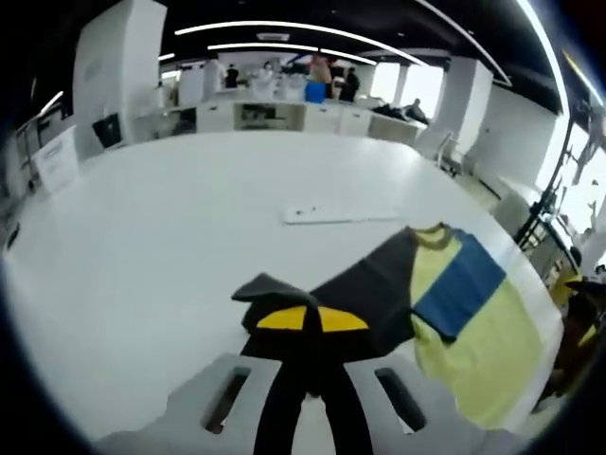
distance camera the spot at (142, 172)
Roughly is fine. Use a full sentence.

The spot at (142, 172) has a depth from the camera of 43cm.

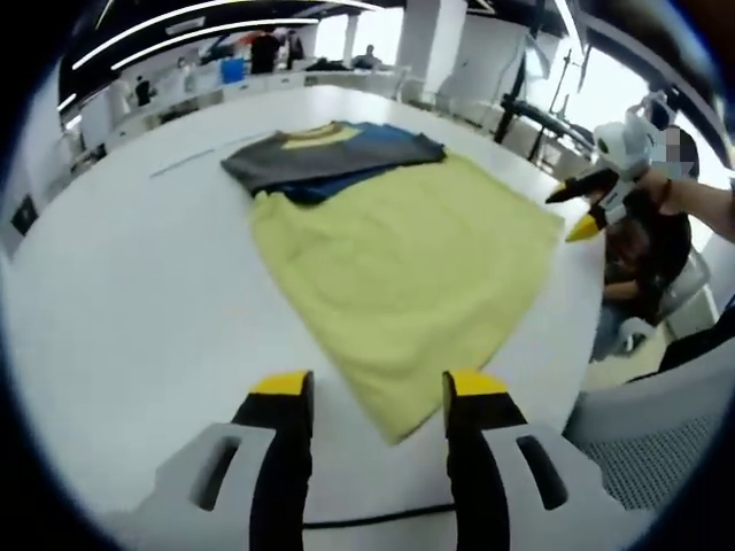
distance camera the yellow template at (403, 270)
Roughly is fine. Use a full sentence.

The yellow template at (403, 270) has a depth from the camera of 18cm.

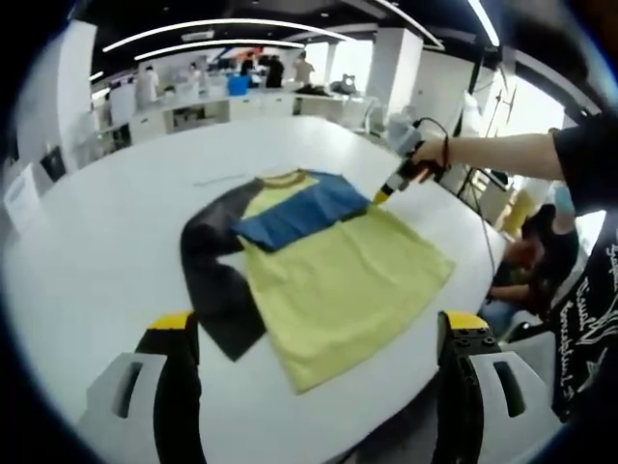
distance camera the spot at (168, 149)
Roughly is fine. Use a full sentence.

The spot at (168, 149) has a depth from the camera of 58cm.

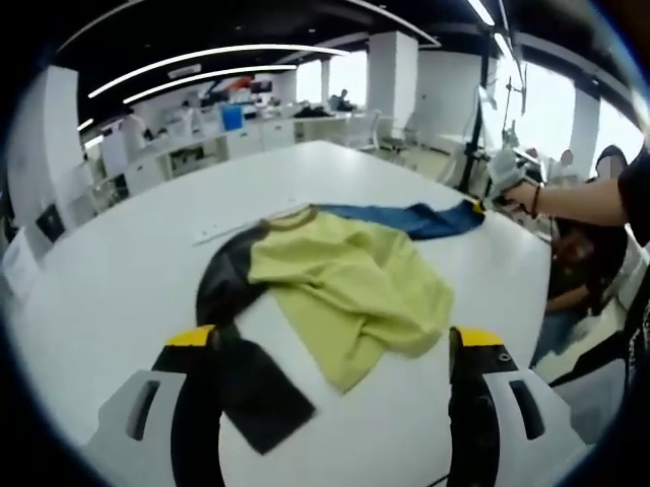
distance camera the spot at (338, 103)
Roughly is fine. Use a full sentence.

The spot at (338, 103) has a depth from the camera of 368cm.

